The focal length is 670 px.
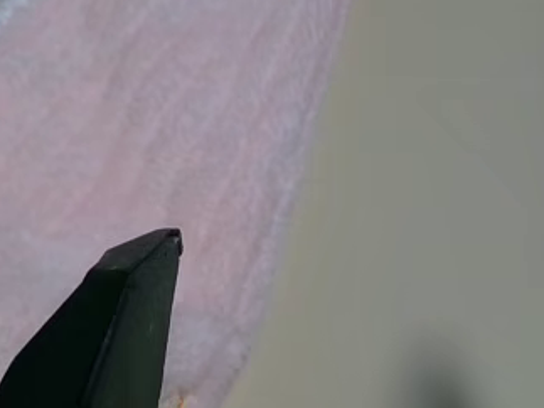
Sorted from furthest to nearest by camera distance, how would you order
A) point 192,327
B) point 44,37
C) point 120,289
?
point 44,37
point 192,327
point 120,289

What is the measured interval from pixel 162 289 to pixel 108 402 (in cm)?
3.1

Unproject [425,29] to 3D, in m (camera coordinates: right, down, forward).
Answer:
(0.063, -0.071, 0.266)

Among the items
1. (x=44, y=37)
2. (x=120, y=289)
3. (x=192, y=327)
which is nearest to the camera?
(x=120, y=289)

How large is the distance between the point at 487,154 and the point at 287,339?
3.86 inches

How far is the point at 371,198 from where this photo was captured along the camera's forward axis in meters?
0.20

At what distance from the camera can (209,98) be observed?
20.6cm

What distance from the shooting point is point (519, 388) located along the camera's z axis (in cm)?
15.5

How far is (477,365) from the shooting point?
0.16 meters

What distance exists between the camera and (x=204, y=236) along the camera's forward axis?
168 mm

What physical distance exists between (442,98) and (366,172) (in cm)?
5.2

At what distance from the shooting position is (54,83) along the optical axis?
20.4 cm

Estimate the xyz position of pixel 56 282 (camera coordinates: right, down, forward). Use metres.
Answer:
(-0.049, 0.018, 0.154)

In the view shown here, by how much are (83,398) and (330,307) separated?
0.326 ft

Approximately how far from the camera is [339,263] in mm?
178

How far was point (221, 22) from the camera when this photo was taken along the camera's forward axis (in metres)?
0.24

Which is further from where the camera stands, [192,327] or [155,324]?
[192,327]

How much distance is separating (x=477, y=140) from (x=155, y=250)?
14.2cm

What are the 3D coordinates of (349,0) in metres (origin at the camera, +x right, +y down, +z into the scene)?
(0.032, -0.084, 0.272)

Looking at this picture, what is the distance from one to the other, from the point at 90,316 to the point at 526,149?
0.562 feet

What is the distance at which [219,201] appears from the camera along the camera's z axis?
17.7 cm

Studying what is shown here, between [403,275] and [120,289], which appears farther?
[403,275]

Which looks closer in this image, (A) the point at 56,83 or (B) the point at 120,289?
(B) the point at 120,289
